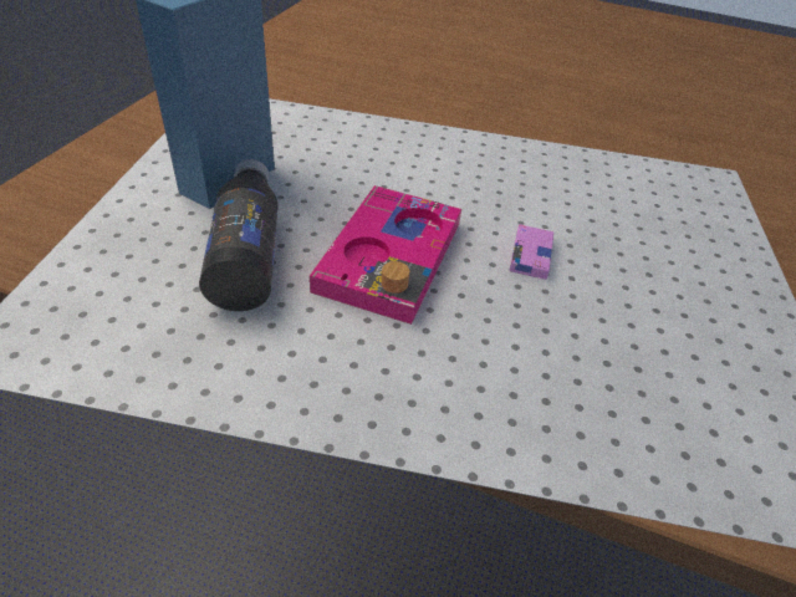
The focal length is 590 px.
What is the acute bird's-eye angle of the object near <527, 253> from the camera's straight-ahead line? about 11°
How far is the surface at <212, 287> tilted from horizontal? about 90°
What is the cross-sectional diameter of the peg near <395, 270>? about 21 millimeters
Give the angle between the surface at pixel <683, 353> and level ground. about 0°
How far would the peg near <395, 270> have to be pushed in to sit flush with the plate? about 13 millimeters
